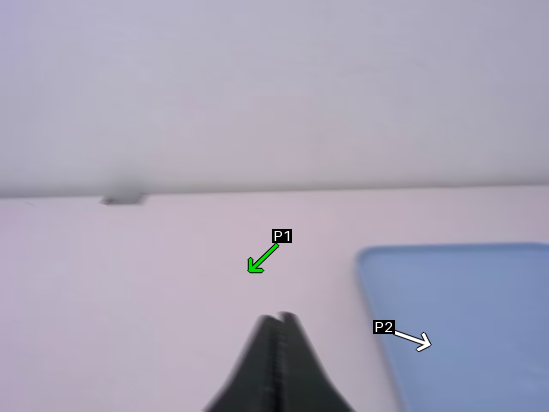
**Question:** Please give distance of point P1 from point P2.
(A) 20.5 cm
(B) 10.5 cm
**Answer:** (A)

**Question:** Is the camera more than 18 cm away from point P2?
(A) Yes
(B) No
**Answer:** (A)

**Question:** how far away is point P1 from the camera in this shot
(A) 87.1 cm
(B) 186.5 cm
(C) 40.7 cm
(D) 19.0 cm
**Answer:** (C)

